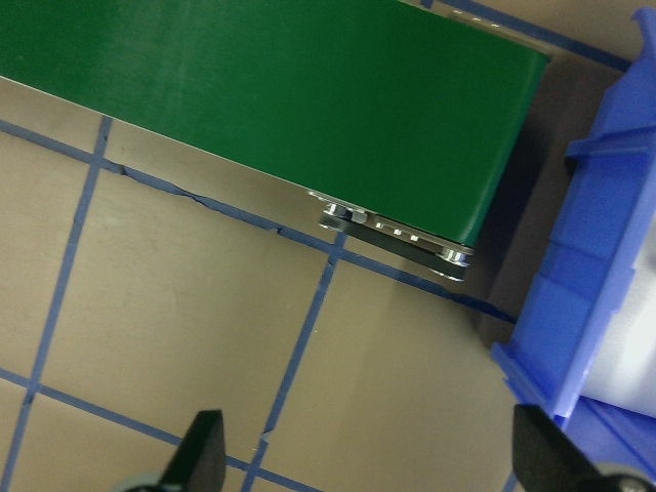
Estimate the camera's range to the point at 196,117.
36.2cm

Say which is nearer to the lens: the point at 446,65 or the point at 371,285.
the point at 446,65

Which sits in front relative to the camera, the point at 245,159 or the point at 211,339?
the point at 245,159

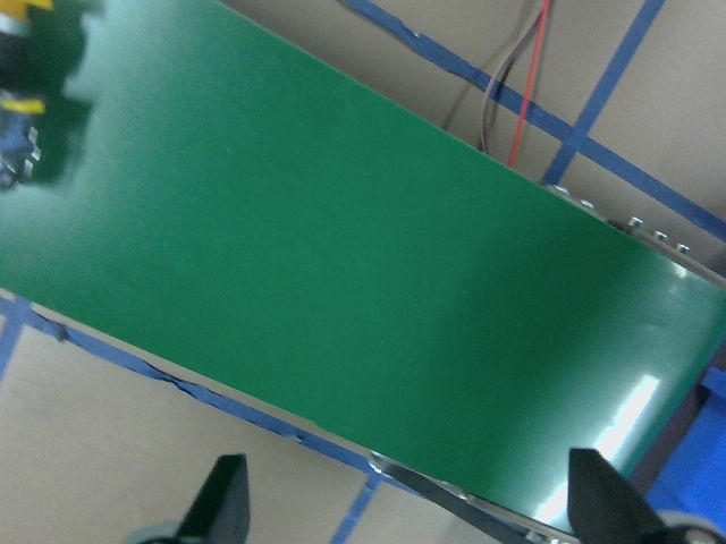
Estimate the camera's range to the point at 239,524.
13.7cm

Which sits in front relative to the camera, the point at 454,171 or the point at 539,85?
the point at 454,171

